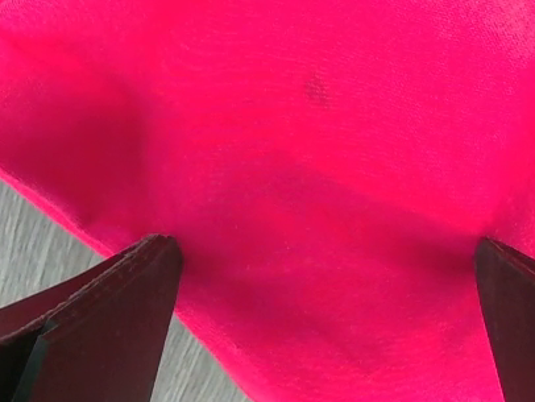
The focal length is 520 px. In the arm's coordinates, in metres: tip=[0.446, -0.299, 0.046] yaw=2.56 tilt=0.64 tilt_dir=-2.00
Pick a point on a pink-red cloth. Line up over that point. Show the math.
Pink-red cloth: at (327, 75)
Where the gripper would land: (326, 248)
Error right in the picture ≈ 0.000 m
Error up in the picture ≈ 0.049 m
Picture right, in the arm's axes = (cos(yaw), sin(yaw)) = (cos(2.56), sin(2.56)) = (-0.836, 0.549)
Picture up, in the arm's axes = (-sin(yaw), cos(yaw)) = (-0.549, -0.836)
Move = error right × picture right + error up × picture up = 0.000 × (-0.836, 0.549) + 0.049 × (-0.549, -0.836) = (-0.027, -0.041) m
Target = tip + move = (0.446, -0.299) + (-0.027, -0.041) = (0.419, -0.340) m
Length of the move = √((-0.027)² + (-0.041)²) = 0.049 m
Lined up to begin with (within 0.02 m)? 0.049 ≥ 0.02, so no
